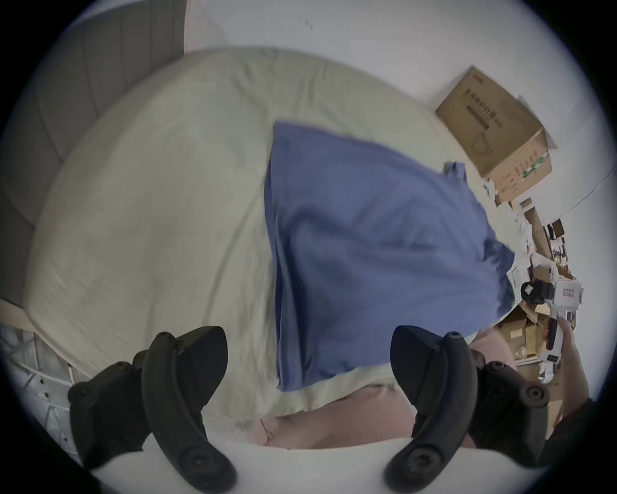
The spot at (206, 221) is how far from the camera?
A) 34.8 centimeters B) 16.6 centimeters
B)
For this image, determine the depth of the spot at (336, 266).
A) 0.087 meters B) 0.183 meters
B)
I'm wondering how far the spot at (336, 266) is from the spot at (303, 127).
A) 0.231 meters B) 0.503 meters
A)
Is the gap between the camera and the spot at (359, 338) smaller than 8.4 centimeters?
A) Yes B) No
B)
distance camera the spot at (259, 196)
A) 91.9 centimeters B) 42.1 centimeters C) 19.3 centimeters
C)
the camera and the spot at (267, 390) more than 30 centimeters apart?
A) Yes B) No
B)
